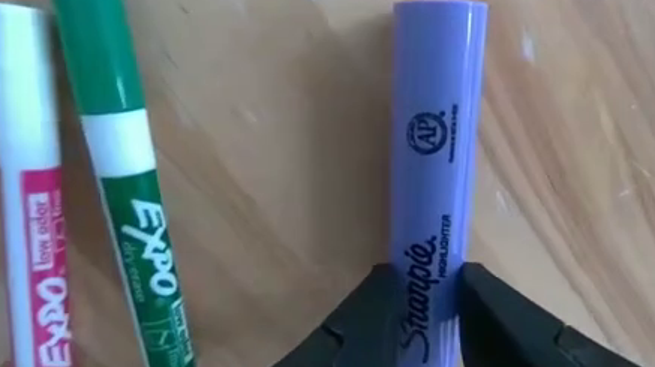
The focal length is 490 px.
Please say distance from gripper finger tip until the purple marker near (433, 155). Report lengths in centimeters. about 3.4 cm
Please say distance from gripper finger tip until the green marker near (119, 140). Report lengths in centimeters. about 6.8 cm
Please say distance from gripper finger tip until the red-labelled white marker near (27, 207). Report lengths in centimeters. about 7.9 cm
